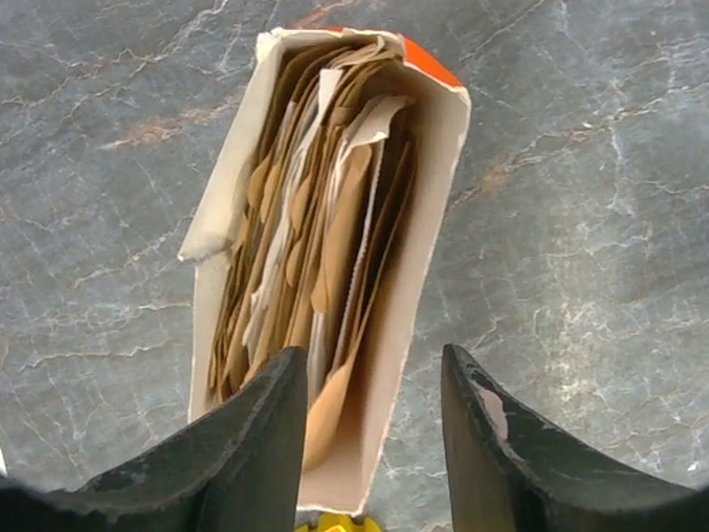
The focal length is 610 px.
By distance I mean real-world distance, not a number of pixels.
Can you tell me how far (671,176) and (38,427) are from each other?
1.136ft

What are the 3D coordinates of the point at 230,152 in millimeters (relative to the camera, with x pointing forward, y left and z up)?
(168, 33, 31)

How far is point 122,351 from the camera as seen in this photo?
313mm

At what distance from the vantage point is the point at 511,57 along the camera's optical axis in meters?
0.285

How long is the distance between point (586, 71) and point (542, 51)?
0.077ft

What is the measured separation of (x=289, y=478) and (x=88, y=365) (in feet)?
0.775

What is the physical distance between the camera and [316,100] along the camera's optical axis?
6.63 inches

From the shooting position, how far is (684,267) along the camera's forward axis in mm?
307

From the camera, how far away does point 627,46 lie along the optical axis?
0.285 meters

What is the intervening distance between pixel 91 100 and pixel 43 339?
4.76 inches

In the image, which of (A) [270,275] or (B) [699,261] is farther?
(B) [699,261]

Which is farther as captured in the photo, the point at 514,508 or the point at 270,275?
the point at 270,275

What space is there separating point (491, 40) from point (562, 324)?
5.69 inches

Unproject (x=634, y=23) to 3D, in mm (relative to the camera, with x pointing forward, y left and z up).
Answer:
(283, -131, 113)

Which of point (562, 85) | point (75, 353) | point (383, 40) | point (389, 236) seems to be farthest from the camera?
point (75, 353)

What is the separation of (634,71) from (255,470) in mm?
278

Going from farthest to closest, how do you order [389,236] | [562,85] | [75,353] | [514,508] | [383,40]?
1. [75,353]
2. [562,85]
3. [389,236]
4. [383,40]
5. [514,508]

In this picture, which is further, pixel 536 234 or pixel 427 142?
pixel 536 234

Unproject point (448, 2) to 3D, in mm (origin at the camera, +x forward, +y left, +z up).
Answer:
(280, -43, 120)

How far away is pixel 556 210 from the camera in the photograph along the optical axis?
0.301 meters

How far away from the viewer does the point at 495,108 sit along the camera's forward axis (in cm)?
29.0

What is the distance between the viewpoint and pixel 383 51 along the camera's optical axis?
16.8 centimetres

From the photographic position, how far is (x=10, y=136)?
0.291 metres
